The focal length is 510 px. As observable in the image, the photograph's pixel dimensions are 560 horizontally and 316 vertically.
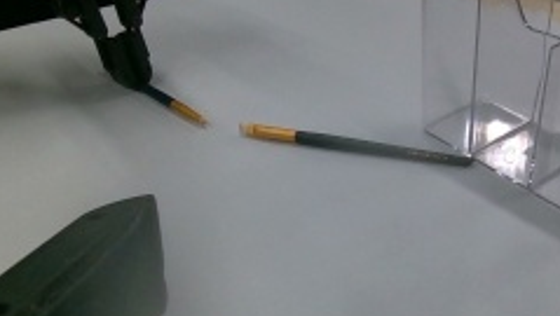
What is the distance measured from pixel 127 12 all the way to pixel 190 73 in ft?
0.206

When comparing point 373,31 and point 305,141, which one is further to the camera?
point 373,31

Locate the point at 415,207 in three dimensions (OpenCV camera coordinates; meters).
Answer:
(0.069, 0.025, 0.253)

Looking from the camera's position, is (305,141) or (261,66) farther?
(261,66)

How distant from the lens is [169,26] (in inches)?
20.73

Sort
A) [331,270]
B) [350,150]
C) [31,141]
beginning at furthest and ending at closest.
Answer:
[31,141], [350,150], [331,270]

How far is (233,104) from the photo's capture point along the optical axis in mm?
373

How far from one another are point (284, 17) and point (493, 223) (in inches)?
13.22

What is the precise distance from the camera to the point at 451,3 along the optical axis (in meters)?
0.245

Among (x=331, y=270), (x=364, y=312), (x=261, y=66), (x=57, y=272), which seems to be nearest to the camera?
(x=57, y=272)

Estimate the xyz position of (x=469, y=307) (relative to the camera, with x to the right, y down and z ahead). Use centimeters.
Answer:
(7.7, 6.1, 19.7)

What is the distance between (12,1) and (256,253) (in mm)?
768

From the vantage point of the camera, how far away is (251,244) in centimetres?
25.1

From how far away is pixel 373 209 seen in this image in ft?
0.842

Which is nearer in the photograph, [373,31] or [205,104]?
[205,104]

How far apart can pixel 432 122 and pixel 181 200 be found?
0.151 metres

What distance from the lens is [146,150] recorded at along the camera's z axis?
1.111 ft

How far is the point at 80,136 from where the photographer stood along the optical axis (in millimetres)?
366

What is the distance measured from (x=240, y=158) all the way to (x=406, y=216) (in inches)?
4.45

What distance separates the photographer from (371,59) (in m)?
0.402

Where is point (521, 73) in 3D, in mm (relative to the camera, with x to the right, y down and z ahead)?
(110, -39, 221)

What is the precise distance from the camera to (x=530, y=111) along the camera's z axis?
0.223 meters

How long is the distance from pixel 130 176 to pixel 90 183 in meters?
0.023
